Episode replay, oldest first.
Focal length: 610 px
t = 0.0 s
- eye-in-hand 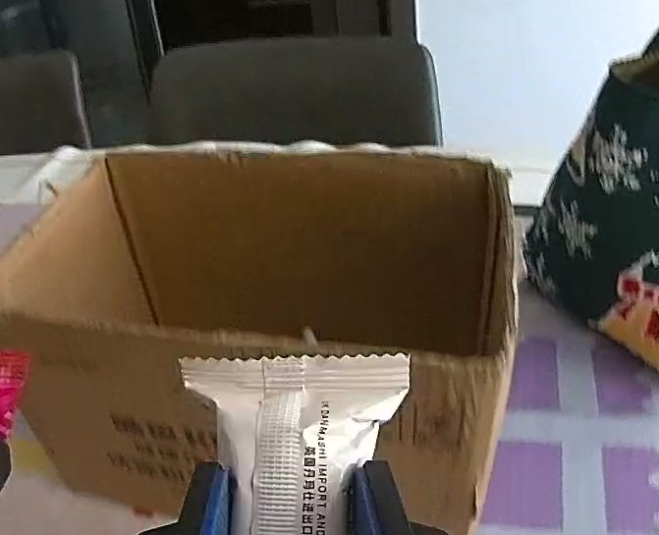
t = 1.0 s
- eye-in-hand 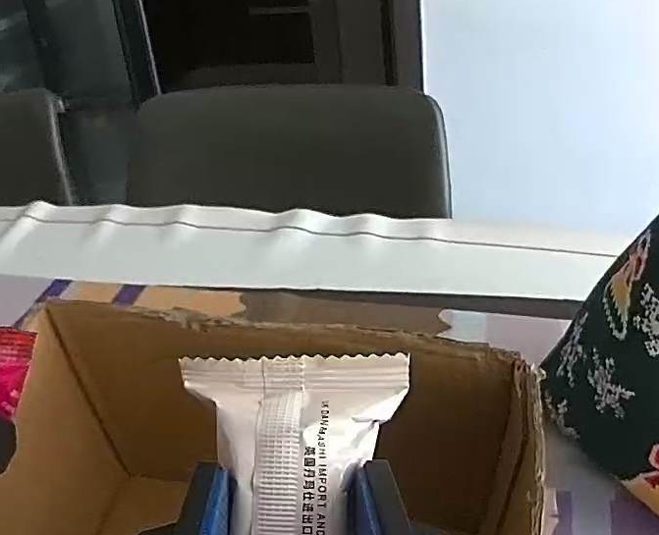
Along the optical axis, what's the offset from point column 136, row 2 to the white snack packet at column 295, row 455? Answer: -130.0 centimetres
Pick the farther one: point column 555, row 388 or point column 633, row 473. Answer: Point column 555, row 388
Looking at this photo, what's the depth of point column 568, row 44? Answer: 115.3 centimetres
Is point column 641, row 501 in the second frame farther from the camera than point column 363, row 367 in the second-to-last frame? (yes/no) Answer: Yes
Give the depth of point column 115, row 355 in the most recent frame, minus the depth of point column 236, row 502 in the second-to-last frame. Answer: 17.8 centimetres
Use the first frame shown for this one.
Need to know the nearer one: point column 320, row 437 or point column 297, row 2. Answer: Point column 320, row 437
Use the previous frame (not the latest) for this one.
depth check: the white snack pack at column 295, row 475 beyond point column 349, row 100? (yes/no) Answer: No
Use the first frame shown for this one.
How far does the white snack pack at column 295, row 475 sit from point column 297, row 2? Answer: 347.2 centimetres
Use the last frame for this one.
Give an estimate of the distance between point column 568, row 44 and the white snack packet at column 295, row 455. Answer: 126.8 centimetres
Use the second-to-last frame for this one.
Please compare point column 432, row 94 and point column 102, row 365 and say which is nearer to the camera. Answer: Point column 102, row 365
